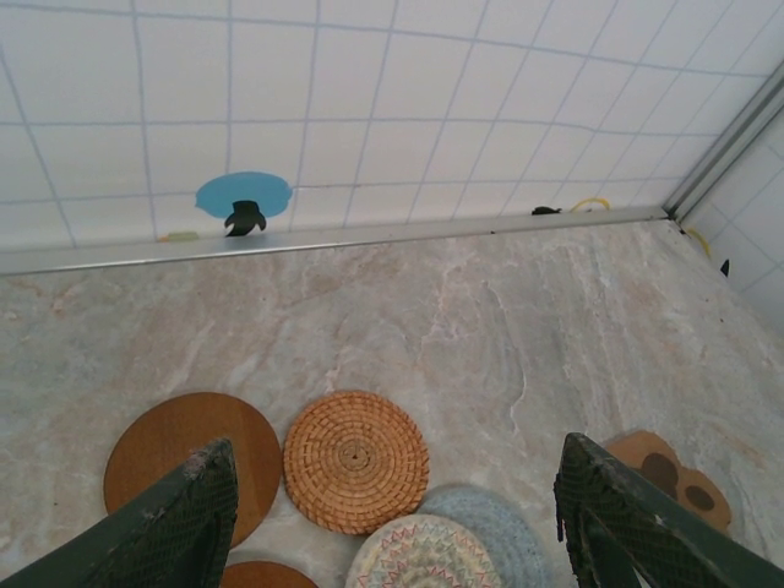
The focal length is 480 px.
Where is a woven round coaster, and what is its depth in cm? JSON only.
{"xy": [355, 452], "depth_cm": 35.2}
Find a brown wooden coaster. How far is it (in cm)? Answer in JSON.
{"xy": [184, 423], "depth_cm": 33.1}
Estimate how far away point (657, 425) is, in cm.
43.7
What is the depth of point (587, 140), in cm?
56.7
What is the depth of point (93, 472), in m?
0.308
